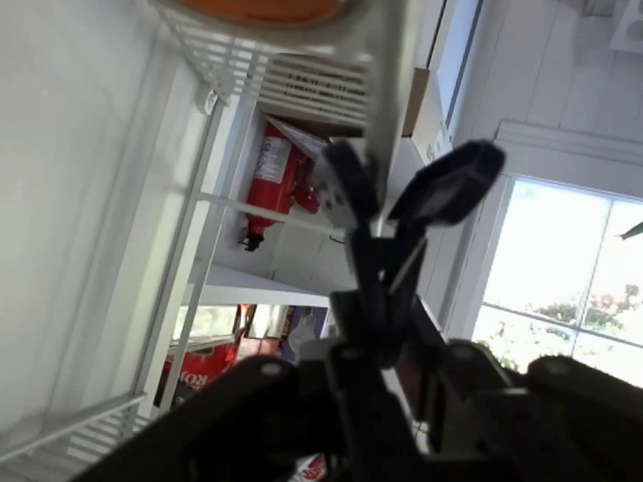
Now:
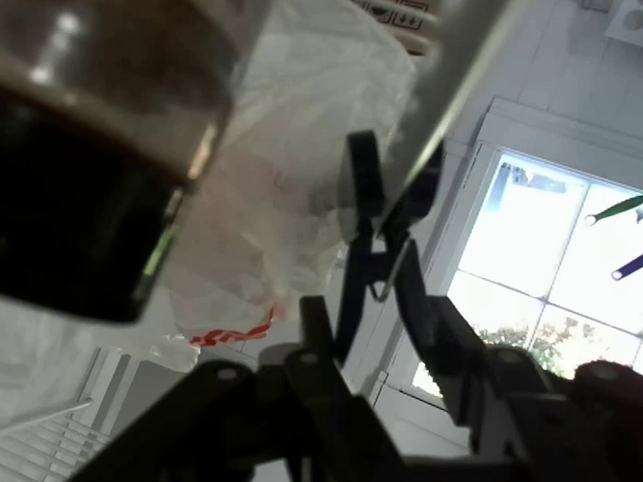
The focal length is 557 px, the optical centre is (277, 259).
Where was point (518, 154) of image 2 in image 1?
[532, 179]
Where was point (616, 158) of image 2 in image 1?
[637, 172]
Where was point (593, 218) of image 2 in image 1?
[620, 238]
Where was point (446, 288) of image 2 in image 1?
[473, 320]
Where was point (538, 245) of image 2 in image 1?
[564, 271]
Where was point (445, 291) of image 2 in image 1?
[472, 323]
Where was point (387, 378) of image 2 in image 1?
hidden
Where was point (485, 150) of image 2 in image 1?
[496, 179]
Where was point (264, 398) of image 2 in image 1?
on the gripper
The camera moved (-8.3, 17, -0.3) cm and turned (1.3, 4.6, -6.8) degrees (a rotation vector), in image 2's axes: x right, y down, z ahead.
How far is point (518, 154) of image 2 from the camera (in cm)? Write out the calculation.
Same point in image 1: (532, 179)
Lens distortion: small
Without the rotation = (532, 179) rotated by (-1.3, -4.6, 6.8) degrees = (486, 221)
Shift in y = 221 − 154 = 67 px
Pixels from centre = 221 − 259 = -38 px
Depth = (focal length × move down − pixels from centre × move ahead) / shift = (557 × 17 − (-38) × (-0.3)) / 67 = (9469 − 11.4) / 67 = 9457.6 / 67 = 141.2 cm
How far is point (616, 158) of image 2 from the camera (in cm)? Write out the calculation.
Same point in image 1: (637, 172)
Lens distortion: small
Without the rotation = (637, 172) rotated by (-1.3, -4.6, 6.8) degrees = (582, 227)
Shift in y = 227 − 158 = 69 px
Pixels from centre = 227 − 259 = -32 px
Depth = (focal length × move down − pixels from centre × move ahead) / shift = (557 × 17 − (-32) × (-0.3)) / 69 = (9469 − 9.6) / 69 = 9459.4 / 69 = 137.1 cm
